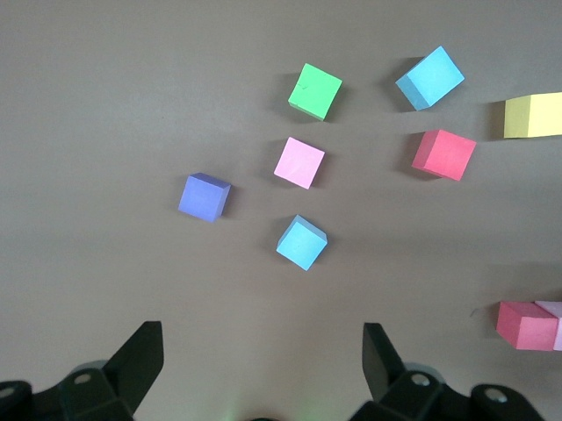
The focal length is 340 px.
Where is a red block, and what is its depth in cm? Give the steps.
Pixel: (528, 326)
Endpoints: (525, 349), (528, 302)
Apparent span = √((528 - 525)² + (349 - 302)²) = 47 px
Physical span ≈ 8.2 cm
Distance from the camera = focal length · physical span / apparent span = 340 · 8.2 / 47 = 59.3 cm
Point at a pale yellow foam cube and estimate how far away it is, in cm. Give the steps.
Pixel: (533, 116)
Endpoints: (532, 95), (533, 137)
Apparent span = √((533 - 532)² + (137 - 95)²) = 42 px
Physical span ≈ 6.0 cm
Distance from the camera = focal length · physical span / apparent span = 340 · 6.0 / 42 = 48.6 cm
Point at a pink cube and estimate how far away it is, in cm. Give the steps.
Pixel: (443, 153)
Endpoints: (420, 146), (467, 162)
Apparent span = √((467 - 420)² + (162 - 146)²) = 50 px
Physical span ≈ 7.4 cm
Distance from the camera = focal length · physical span / apparent span = 340 · 7.4 / 50 = 50.3 cm
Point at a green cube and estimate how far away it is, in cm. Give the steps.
Pixel: (314, 91)
Endpoints: (304, 111), (323, 72)
Apparent span = √((323 - 304)² + (111 - 72)²) = 43 px
Physical span ≈ 6.2 cm
Distance from the camera = focal length · physical span / apparent span = 340 · 6.2 / 43 = 49.0 cm
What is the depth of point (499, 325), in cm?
61.7
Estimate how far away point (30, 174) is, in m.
0.608
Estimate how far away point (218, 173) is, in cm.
59.2
